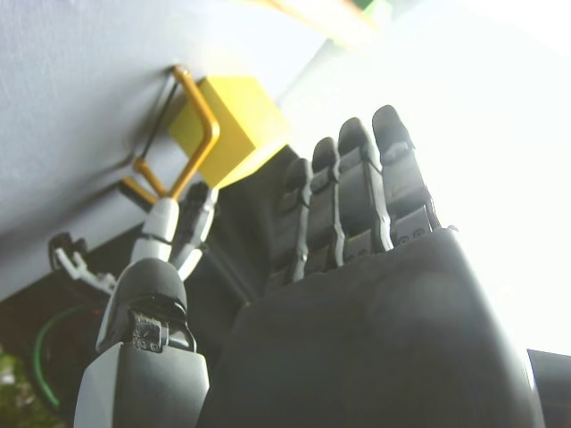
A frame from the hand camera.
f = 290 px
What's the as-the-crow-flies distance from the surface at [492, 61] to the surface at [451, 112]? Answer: 97mm
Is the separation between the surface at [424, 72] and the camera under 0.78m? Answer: Yes
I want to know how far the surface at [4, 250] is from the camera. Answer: It's roughly 394mm from the lens.
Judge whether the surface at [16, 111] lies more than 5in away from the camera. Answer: Yes
